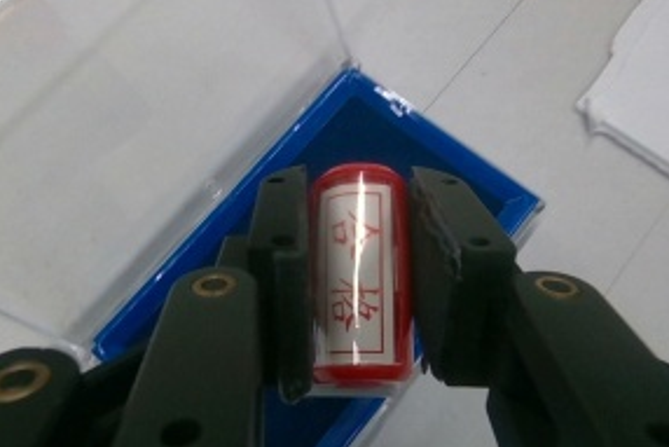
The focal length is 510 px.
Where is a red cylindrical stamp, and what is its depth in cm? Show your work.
Location: (359, 193)
Edges: (359, 164), (363, 382)
Size in the image = sqrt((363 - 359)**2 + (382 - 164)**2) = 218 px
Actual size ~ 4.5 cm
Depth = focal length * actual size / size in the image = 510 * 4.5 / 218 = 10.5 cm
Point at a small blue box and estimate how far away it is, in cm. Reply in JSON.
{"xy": [359, 125], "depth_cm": 17.9}
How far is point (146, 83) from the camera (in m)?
0.201
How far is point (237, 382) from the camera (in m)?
0.061
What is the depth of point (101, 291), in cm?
18.1
